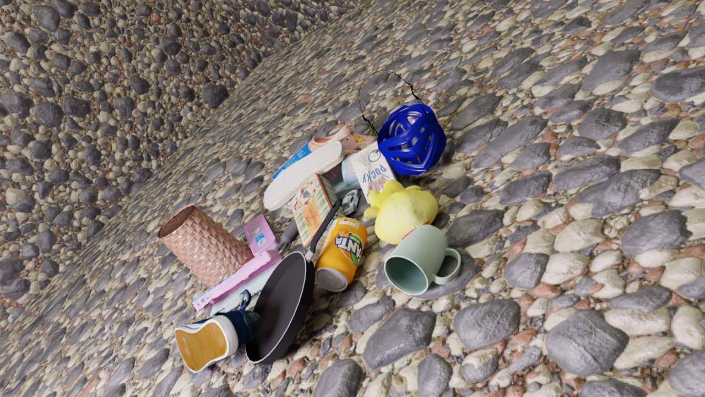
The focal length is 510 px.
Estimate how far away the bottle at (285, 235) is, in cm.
128.0
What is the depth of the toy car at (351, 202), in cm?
121.9
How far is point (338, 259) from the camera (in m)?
0.977
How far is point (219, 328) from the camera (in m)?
0.998
